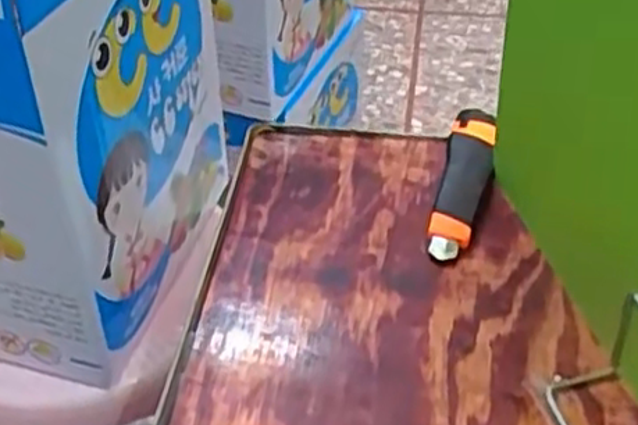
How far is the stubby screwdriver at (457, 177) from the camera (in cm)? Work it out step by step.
Opposite edges: (480, 109), (444, 263)
Physical size across the line of sight ≈ 11.8 cm
Size in the image = √((480 − 444)² + (263 − 109)²) = 158 px
Focal length ≈ 900 px
Depth = focal length × physical size / size in the image = 900 × 11.8 / 158 = 67.2 cm
